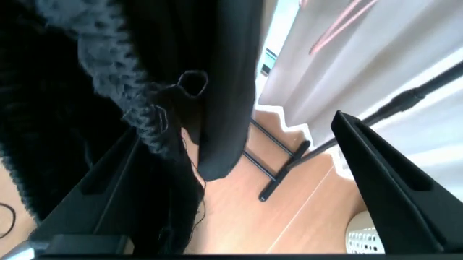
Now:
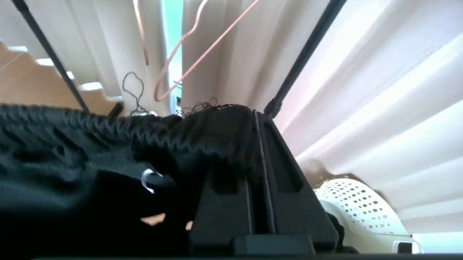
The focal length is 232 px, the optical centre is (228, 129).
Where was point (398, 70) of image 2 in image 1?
out of view
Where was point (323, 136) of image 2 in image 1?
[433, 147]
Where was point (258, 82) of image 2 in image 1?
[373, 65]
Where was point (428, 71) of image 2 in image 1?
out of view
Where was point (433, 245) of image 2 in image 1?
out of view
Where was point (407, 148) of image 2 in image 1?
out of view
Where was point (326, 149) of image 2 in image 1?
[426, 163]
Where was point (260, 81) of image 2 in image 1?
[375, 64]
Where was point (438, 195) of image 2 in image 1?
out of view
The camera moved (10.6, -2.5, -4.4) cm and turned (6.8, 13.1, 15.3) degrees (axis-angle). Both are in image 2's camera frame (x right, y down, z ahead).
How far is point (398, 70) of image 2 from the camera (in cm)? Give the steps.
Same point in image 1: out of view, so can't triangulate
Depth by eye ≈ 54.7 cm
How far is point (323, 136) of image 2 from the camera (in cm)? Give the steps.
Same point in image 1: (433, 147)
Lens distortion: too large to triangulate
Depth by eye ≈ 84.7 cm
